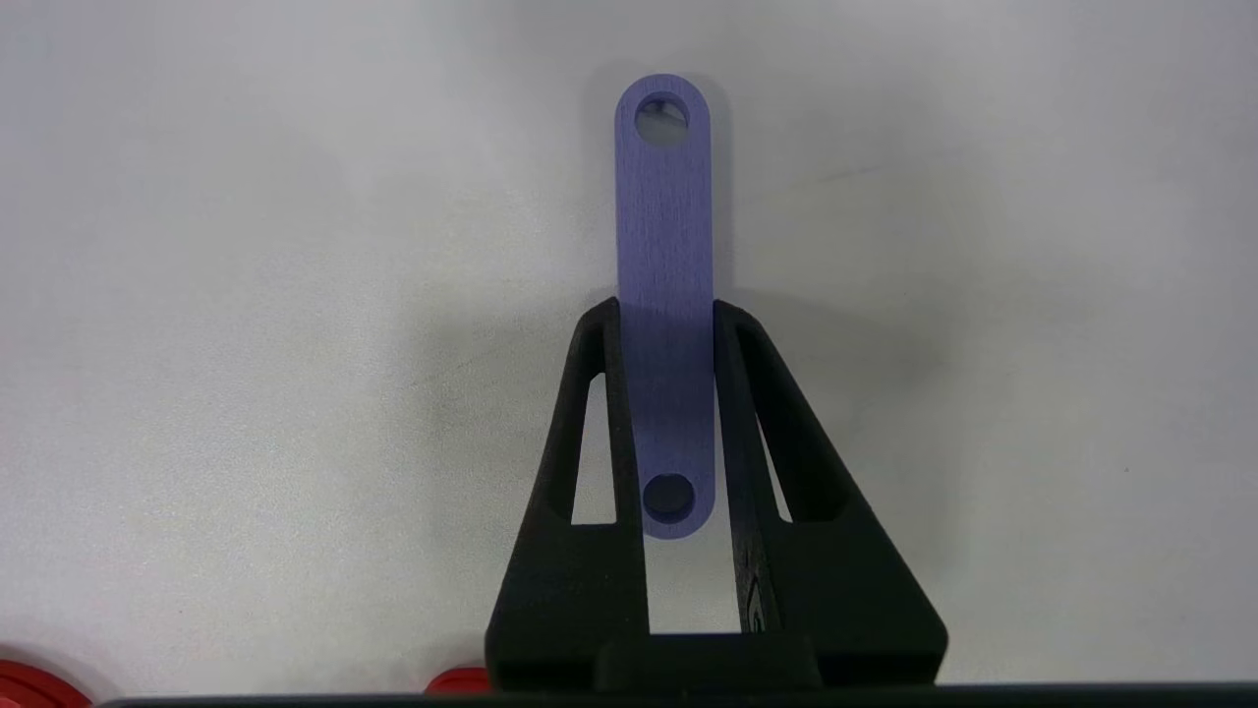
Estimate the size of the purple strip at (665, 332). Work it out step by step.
True size ≈ 8.6 cm
Edges: (662, 75), (668, 539)
Size in the image = sqrt((668 - 662)^2 + (539 - 75)^2) = 464 px
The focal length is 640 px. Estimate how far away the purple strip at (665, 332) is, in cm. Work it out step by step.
Depth = focal length * true size / size in the image = 640 * 8.6 / 464 = 11.9 cm
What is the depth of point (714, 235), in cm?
12.6
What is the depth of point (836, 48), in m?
0.124
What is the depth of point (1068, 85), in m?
0.123
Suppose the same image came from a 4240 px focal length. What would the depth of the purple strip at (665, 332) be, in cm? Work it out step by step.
Depth = focal length * true size / size in the image = 4240 * 8.6 / 464 = 78.6 cm
